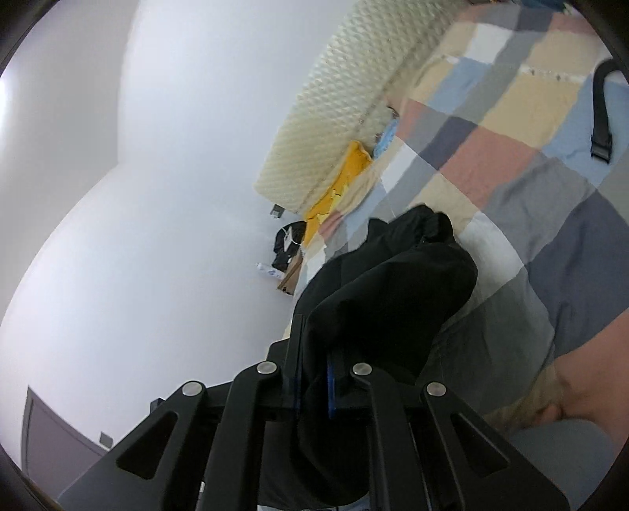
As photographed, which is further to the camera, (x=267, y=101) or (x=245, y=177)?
(x=245, y=177)

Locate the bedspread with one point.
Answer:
(511,156)

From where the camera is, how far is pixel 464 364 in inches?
10.69

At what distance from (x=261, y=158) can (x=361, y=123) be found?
0.72 metres

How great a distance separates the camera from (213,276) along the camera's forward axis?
1674 millimetres

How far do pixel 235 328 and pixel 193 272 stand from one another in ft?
1.67

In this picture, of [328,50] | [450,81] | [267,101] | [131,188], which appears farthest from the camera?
[131,188]

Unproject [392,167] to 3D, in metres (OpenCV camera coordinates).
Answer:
(0.309, -0.349, 0.840)

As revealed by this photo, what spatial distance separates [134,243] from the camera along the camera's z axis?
147.5 cm

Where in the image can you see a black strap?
(600, 114)

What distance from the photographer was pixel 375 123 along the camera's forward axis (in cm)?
108.8

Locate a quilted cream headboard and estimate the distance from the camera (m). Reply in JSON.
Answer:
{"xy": [345, 85], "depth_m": 0.983}

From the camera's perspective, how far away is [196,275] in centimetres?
161.6

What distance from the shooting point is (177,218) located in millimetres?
1756

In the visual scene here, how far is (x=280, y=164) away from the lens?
55.79 inches

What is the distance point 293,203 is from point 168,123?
45.43 inches

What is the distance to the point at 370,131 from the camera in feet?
3.69

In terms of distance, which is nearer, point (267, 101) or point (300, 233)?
point (267, 101)

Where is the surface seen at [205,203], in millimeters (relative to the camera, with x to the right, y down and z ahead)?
(-905, -477, 1895)

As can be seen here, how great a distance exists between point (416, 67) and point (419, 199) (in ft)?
2.52
